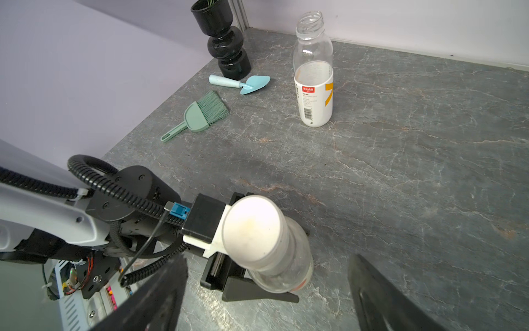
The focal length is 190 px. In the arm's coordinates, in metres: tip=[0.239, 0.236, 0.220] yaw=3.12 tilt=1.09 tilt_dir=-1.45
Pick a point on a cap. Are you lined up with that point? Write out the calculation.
Cap: at (252, 229)
Spot straight below the gripper: (305, 287)
Gap right in the image ~ -0.011 m
Gap up in the image ~ 0.021 m
Image right, in the arm's axes = (cos(yaw), sin(yaw)) = (cos(3.12), sin(3.12)) = (-1.000, 0.022)
Image up, in the arm's axes = (-sin(yaw), cos(yaw)) = (-0.022, -1.000)
Move = gap right * image right + gap up * image up = -0.011 * (-1.000, 0.022) + 0.021 * (-0.022, -1.000) = (0.011, -0.021) m
Goal = tip + move = (0.239, 0.236) + (0.011, -0.021) = (0.250, 0.215) m
Length of the move = sqrt(0.011**2 + (-0.021)**2) = 0.024 m
Lined up (within 0.02 m)? 0.024 >= 0.02, so no
